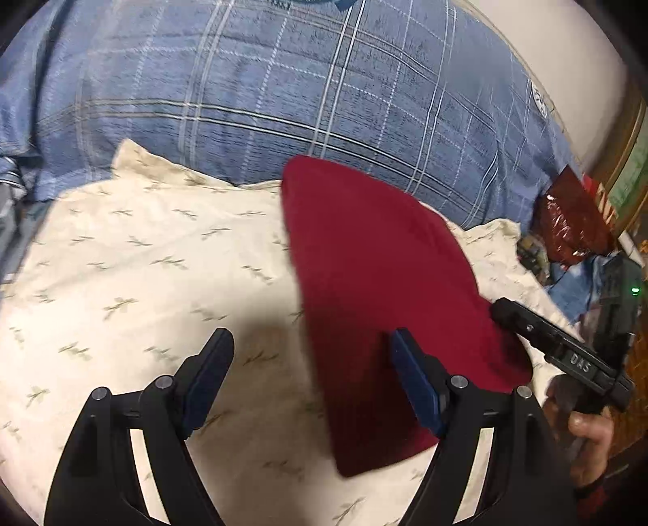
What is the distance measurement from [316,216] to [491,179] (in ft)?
1.242

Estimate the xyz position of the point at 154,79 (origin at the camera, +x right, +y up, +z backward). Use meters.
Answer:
(-0.172, 0.202, -0.174)

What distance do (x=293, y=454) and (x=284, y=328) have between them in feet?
0.291

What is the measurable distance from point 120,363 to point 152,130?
0.236 metres

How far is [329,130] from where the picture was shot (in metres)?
0.267

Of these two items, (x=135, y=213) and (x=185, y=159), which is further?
(x=185, y=159)

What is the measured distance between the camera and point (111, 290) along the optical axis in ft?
0.456

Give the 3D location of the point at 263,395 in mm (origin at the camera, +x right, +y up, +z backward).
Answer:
(-29, -80, -135)

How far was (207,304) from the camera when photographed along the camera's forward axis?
165 millimetres

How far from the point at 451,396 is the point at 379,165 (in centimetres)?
30.0

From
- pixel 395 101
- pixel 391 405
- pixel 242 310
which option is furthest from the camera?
pixel 395 101

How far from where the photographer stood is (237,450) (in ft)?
0.352

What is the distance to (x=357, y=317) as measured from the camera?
141mm

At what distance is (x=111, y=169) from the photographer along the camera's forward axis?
8.29 inches

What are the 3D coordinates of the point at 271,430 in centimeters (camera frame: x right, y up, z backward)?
(-2.4, -9.7, -12.2)

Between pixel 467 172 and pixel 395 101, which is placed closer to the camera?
pixel 395 101

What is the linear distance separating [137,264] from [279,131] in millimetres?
203

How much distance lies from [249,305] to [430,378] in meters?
0.134

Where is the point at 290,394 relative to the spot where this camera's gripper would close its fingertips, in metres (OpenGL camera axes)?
(-0.013, -0.046, -0.010)

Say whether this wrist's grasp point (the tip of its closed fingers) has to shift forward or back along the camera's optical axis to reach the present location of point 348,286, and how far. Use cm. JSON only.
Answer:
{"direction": "forward", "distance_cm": 2.3}

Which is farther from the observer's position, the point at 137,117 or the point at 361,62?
the point at 361,62

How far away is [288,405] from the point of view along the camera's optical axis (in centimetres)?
13.6

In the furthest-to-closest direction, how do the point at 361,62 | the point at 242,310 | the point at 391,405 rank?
the point at 361,62 > the point at 242,310 > the point at 391,405

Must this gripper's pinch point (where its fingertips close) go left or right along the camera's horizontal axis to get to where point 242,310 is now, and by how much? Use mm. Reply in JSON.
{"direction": "left", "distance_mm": 50}

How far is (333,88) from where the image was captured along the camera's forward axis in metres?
0.242

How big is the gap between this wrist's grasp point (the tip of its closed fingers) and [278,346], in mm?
45

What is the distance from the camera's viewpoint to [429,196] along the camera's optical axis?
1.153 ft
